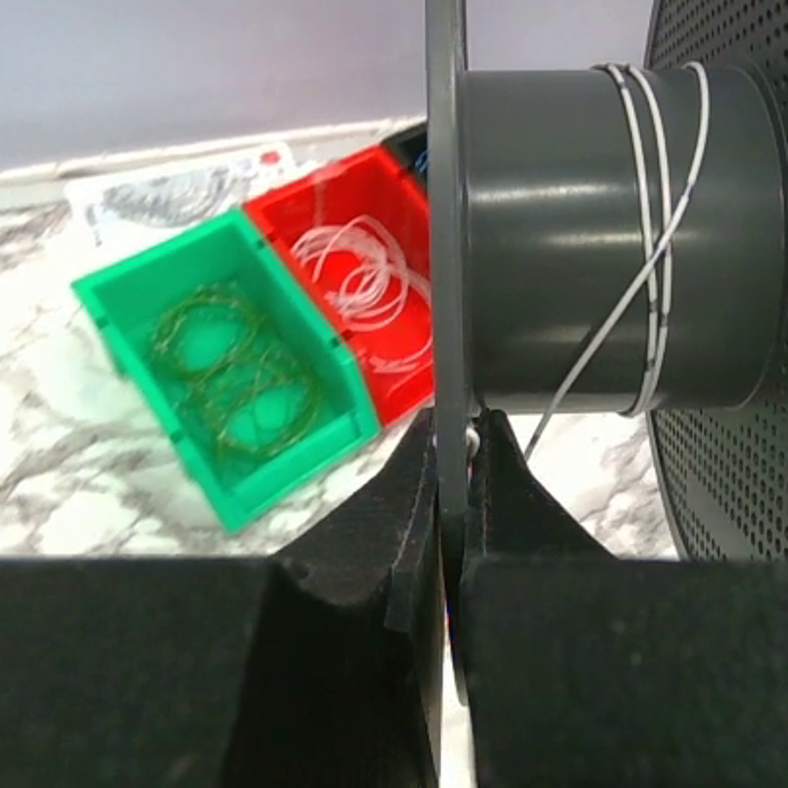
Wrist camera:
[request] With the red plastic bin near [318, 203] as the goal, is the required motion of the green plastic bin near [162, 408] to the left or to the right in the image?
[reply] right
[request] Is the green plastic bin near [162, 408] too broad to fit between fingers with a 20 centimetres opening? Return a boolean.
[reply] false
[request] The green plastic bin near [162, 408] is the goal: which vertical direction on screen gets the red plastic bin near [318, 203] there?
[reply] down
